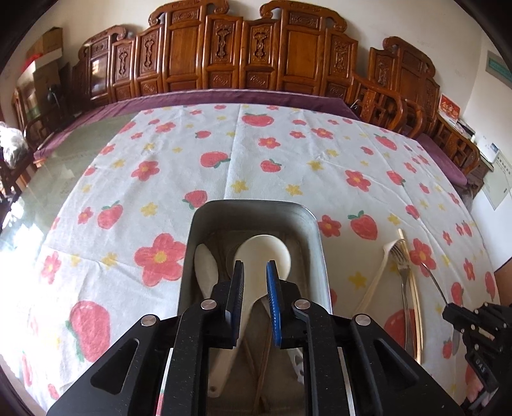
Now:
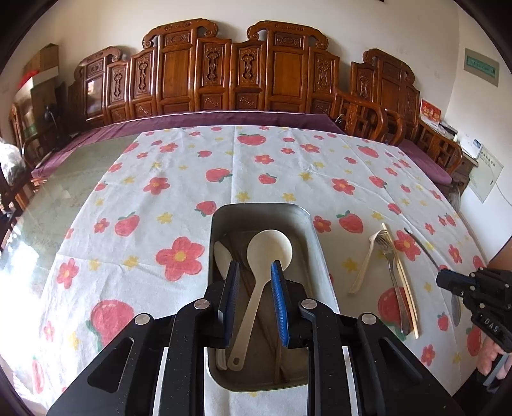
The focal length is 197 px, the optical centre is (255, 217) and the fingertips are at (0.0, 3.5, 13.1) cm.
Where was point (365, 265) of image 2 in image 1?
[376, 281]
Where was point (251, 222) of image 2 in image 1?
[244, 221]
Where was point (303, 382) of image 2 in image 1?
[284, 412]
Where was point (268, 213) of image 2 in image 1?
[265, 212]
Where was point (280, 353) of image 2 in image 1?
[262, 378]
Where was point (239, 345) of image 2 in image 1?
[218, 373]
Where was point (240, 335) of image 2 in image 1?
[218, 362]
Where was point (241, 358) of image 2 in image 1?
[218, 386]
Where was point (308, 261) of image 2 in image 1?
[309, 275]
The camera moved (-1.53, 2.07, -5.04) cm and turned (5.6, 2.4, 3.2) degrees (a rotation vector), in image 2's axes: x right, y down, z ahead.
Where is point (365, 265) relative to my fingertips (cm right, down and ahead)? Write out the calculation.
Match in image 1: (376, 281)
Lens distortion: too large to triangulate
Estimated depth: about 24.9 cm
Right of the camera: about 16.0 cm
Down from the camera: about 7.0 cm
From the fingertips = (right, down, depth) - fingertips = (16.0, 7.0, 24.9) - (0.0, 3.5, 13.1) = (16.0, 3.5, 11.8) cm
Would the fingertips close on that exact spot? no
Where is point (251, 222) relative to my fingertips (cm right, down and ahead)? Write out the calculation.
Match in image 1: (244, 221)
Lens distortion: small
Corrected for the turn = (244, 221) rotated by (-5.6, -2.4, -3.2) degrees = (236, 241)
Shift in y = 241 - 222 = 19 px
Pixels from centre = 241 - 217 = 24 px
Depth = (focal length * move down - pixels from centre * move ahead) / shift = (197 * 2.07 - 24 * (-5.04)) / 19 = (407.79 - (-120.96)) / 19 = 528.75 / 19 = 27.8 cm
Right of the camera = (x - centre x) * depth / focal length = (251 - 255) * 27.8 / 197 = -0.6 cm
Down from the camera = (y - centre y) * depth / focal length = (222 - 217) * 27.8 / 197 = 0.7 cm
From the fingertips = (right, down, depth) - fingertips = (-0.6, 0.7, 27.8) - (0.0, 3.5, 13.1) = (-0.6, -2.8, 14.7) cm
Would the fingertips close on that exact spot? no
